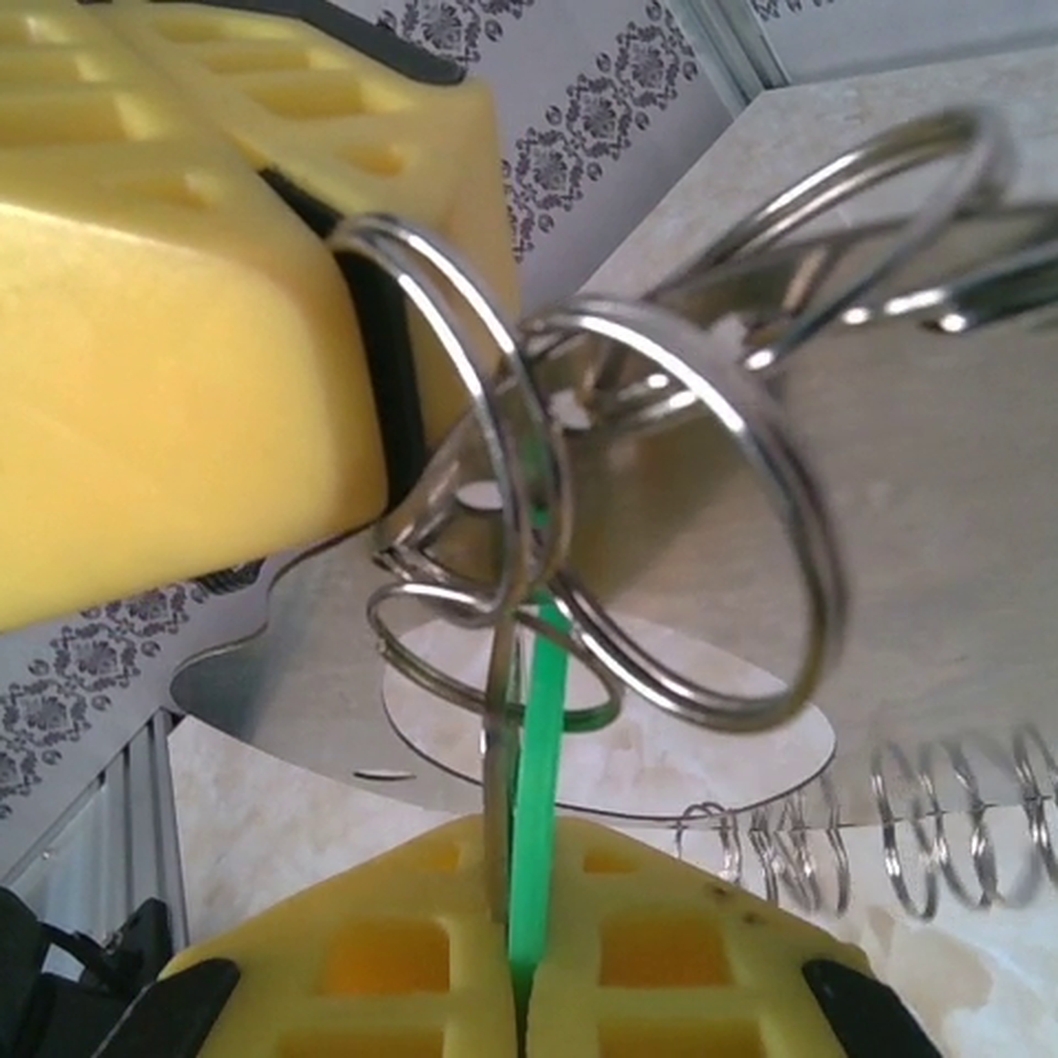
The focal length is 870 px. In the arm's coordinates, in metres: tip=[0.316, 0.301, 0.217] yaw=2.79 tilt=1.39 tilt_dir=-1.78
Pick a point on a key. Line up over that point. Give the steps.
Key: pixel (525, 860)
Where the gripper would land: (526, 865)
Error right in the picture ≈ 0.015 m
Error up in the picture ≈ -0.015 m
Picture right, in the arm's axes = (cos(yaw), sin(yaw)) = (cos(2.79), sin(2.79)) = (-0.939, 0.344)
Picture up, in the arm's axes = (-sin(yaw), cos(yaw)) = (-0.344, -0.939)
Move = error right × picture right + error up × picture up = 0.015 × (-0.939, 0.344) + (-0.015) × (-0.344, -0.939) = (-0.009, 0.019) m
Goal = tip + move = (0.316, 0.301) + (-0.009, 0.019) = (0.307, 0.320) m
Distance to move = √((-0.009)² + 0.019²) = 0.021 m
Lined up before moving (within 0.02 m)? 0.021 ≥ 0.02, so no
